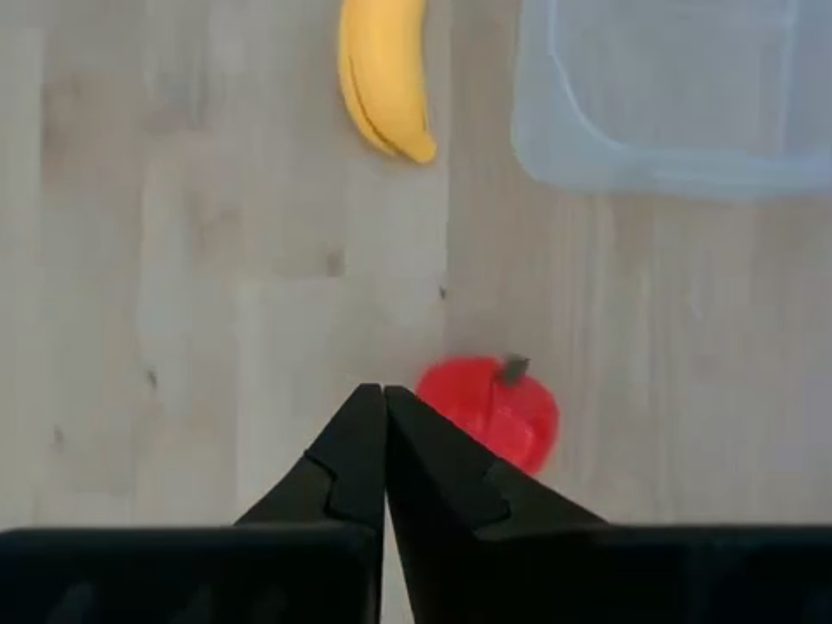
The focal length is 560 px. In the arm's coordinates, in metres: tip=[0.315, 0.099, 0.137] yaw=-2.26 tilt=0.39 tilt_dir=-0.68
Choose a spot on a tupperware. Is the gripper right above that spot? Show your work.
Tupperware: pixel (695, 87)
Spot straight below the gripper: (362, 372)
Offset right in the image: about 0.151 m
Offset up in the image: about 0.127 m
Image right, in the arm's axes = (cos(yaw), sin(yaw)) = (cos(-2.26), sin(-2.26)) = (-0.636, -0.772)
Image up, in the arm's axes = (-sin(yaw), cos(yaw)) = (0.772, -0.636)
Move = offset right * image right + offset up * image up = 0.151 * (-0.636, -0.772) + 0.127 * (0.772, -0.636) = (0.002, -0.197) m
Goal = tip + move = (0.315, 0.099) + (0.002, -0.197) = (0.317, -0.098) m
Distance to move = sqrt(0.002^2 + (-0.197)^2) = 0.197 m
Lined up (within 0.02 m)? 0.197 >= 0.02, so no
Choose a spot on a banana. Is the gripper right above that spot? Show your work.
Banana: pixel (387, 78)
Spot straight below the gripper: (362, 372)
Offset right in the image: about 0.010 m
Offset up in the image: about 0.116 m
Image right, in the arm's axes = (cos(yaw), sin(yaw)) = (cos(-2.26), sin(-2.26)) = (-0.636, -0.772)
Image up, in the arm's axes = (-sin(yaw), cos(yaw)) = (0.772, -0.636)
Move = offset right * image right + offset up * image up = 0.010 * (-0.636, -0.772) + 0.116 * (0.772, -0.636) = (0.083, -0.081) m
Goal = tip + move = (0.315, 0.099) + (0.083, -0.081) = (0.398, 0.018) m
Distance to move = sqrt(0.083^2 + (-0.081)^2) = 0.116 m
Lined up (within 0.02 m)? 0.116 >= 0.02, so no
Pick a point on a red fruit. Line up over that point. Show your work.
Red fruit: pixel (491, 411)
Spot straight below the gripper: (362, 372)
Offset right in the image: about 0.048 m
Offset up in the image: about -0.012 m
Image right, in the arm's axes = (cos(yaw), sin(yaw)) = (cos(-2.26), sin(-2.26)) = (-0.636, -0.772)
Image up, in the arm's axes = (-sin(yaw), cos(yaw)) = (0.772, -0.636)
Move = offset right * image right + offset up * image up = 0.048 * (-0.636, -0.772) + (-0.012) * (0.772, -0.636) = (-0.040, -0.029) m
Goal = tip + move = (0.315, 0.099) + (-0.040, -0.029) = (0.275, 0.070) m
Distance to move = sqrt((-0.040)^2 + (-0.029)^2) = 0.049 m
Lined up to begin with (within 0.02 m)? 0.049 >= 0.02, so no
